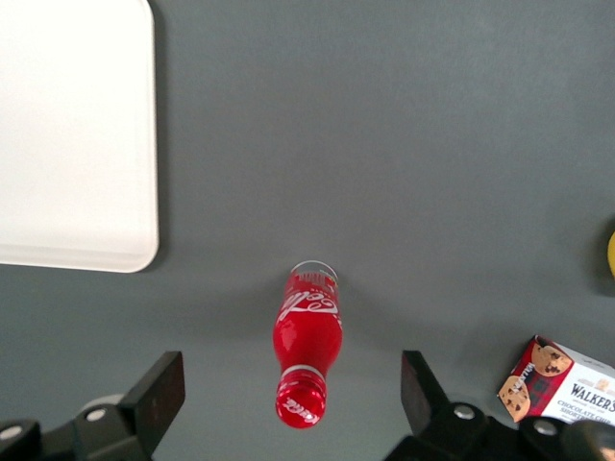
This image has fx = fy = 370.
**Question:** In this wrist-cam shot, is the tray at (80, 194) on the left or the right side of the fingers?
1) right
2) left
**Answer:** 2

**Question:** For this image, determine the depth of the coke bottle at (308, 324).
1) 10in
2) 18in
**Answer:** 1

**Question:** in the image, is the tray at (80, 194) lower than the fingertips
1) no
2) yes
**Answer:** 1

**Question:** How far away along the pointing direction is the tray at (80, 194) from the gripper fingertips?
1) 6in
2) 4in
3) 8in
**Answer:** 3

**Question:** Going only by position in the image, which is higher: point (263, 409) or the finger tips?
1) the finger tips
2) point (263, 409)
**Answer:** 1

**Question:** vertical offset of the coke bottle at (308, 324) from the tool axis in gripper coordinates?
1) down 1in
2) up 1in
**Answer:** 1

